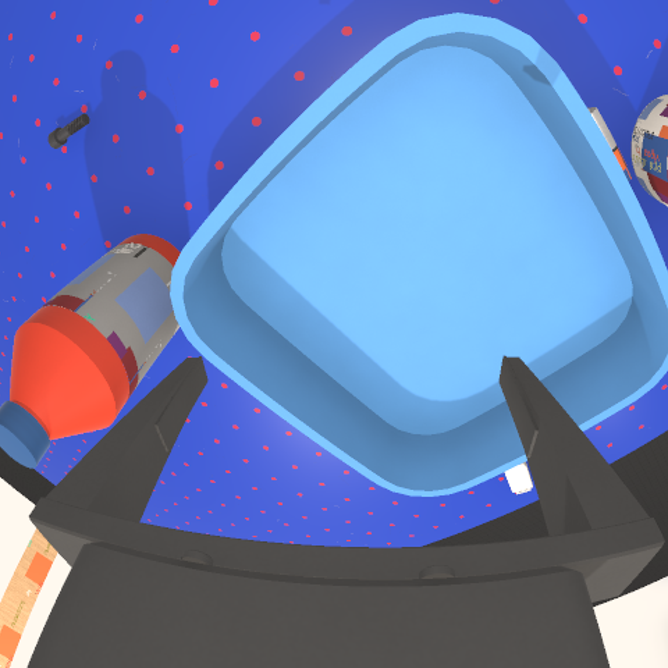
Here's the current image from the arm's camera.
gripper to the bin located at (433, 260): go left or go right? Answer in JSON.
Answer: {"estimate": "right"}
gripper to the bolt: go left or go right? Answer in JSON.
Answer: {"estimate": "left"}
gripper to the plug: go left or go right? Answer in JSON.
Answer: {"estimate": "right"}
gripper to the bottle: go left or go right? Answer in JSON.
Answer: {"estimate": "left"}
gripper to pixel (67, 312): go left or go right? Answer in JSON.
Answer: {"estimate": "left"}
